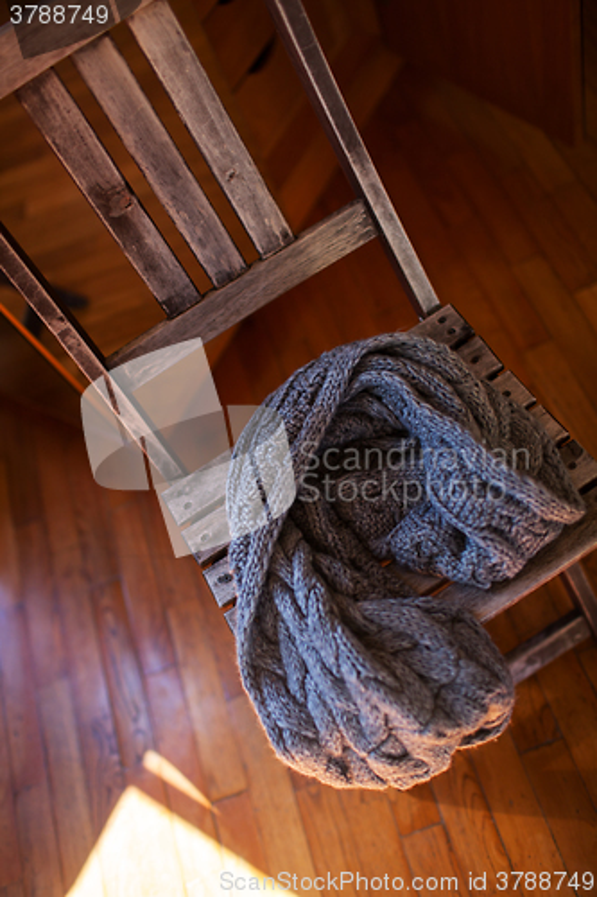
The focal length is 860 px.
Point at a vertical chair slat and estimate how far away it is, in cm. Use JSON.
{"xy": [106, 191], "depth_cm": 93.1}
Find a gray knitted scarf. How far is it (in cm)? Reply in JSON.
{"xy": [375, 510], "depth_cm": 92.7}
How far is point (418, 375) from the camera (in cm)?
91.2
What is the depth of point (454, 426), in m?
0.872
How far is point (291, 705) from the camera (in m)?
0.852
